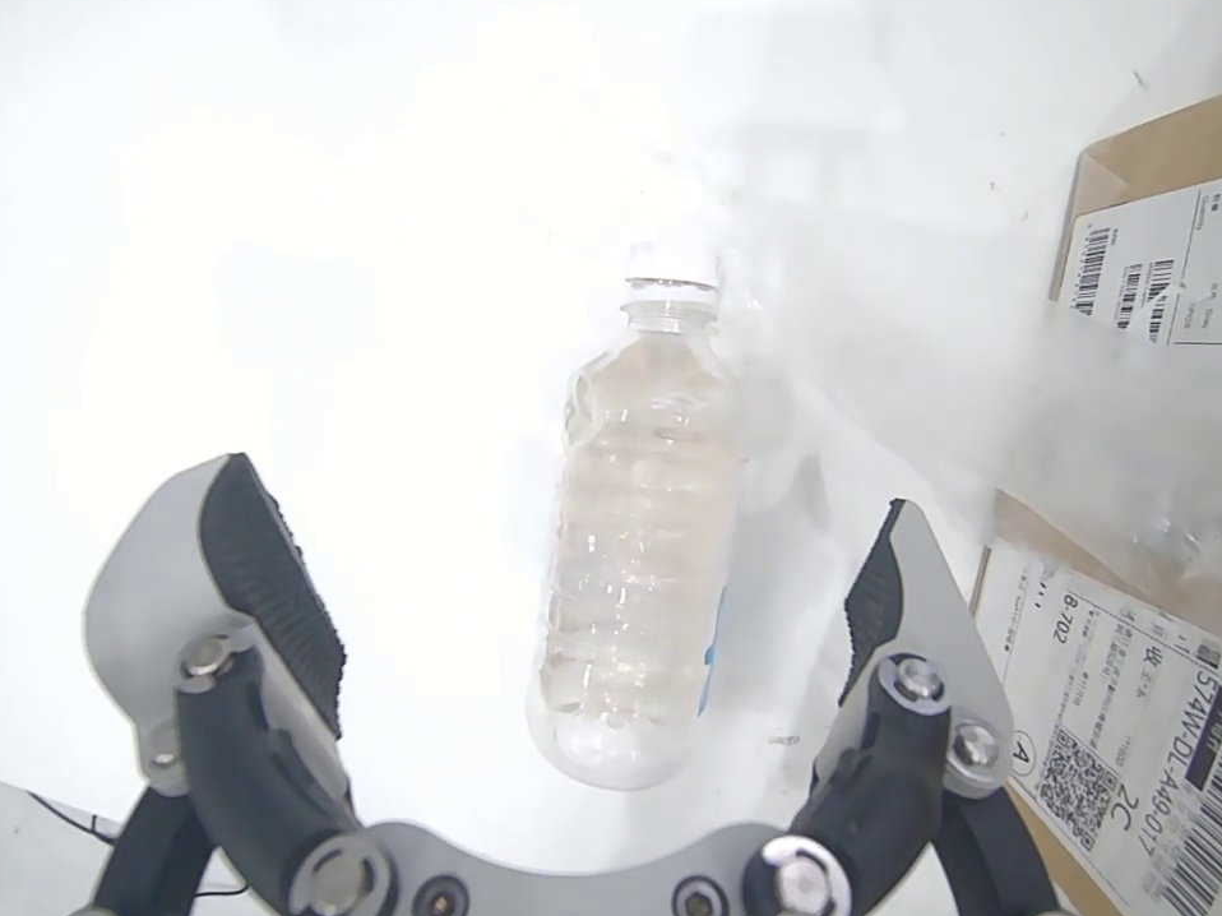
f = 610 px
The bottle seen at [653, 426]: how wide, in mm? 56 millimetres or so.
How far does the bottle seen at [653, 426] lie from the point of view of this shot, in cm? The depth is 18.0 centimetres.
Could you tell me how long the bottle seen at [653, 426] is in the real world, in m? I'd guess 0.176 metres.
